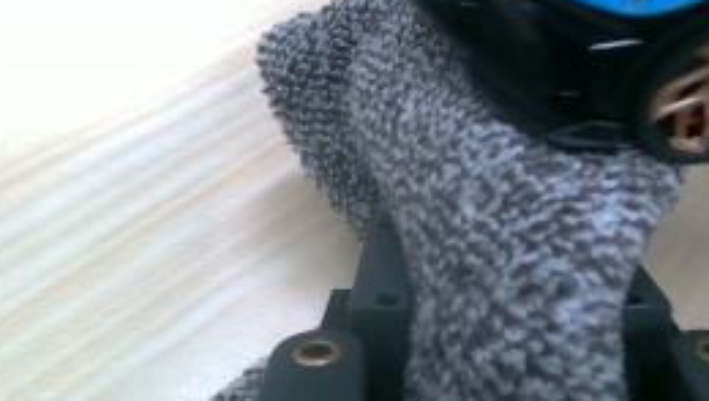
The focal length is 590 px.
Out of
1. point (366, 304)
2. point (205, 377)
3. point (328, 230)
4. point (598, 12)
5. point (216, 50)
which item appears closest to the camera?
point (598, 12)

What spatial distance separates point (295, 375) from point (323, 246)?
76 millimetres

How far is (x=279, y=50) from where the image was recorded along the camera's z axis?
4.35 inches

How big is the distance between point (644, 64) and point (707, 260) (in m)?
0.114

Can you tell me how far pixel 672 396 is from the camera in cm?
6.3

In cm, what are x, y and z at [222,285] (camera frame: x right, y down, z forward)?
(-2.9, 1.9, 13.6)

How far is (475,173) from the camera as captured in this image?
0.215 feet

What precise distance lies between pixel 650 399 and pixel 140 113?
13.7 centimetres

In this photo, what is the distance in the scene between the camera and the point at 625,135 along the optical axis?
57 millimetres

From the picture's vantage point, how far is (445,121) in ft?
0.232

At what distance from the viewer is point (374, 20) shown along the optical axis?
9.2cm

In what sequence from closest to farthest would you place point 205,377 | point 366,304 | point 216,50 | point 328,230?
point 366,304, point 205,377, point 328,230, point 216,50

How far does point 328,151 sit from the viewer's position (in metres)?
0.103

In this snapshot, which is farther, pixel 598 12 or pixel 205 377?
pixel 205 377

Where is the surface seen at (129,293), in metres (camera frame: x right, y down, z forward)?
(-0.048, 0.020, 0.133)

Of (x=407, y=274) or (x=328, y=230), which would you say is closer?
(x=407, y=274)

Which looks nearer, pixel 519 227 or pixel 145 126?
pixel 519 227

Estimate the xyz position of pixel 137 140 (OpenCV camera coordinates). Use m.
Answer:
(-0.053, -0.015, 0.155)

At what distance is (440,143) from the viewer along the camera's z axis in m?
0.070

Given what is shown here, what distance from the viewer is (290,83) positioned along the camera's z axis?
4.20 inches

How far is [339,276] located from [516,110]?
0.083 metres

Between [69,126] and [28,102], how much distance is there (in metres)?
0.013

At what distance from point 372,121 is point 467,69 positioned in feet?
0.060
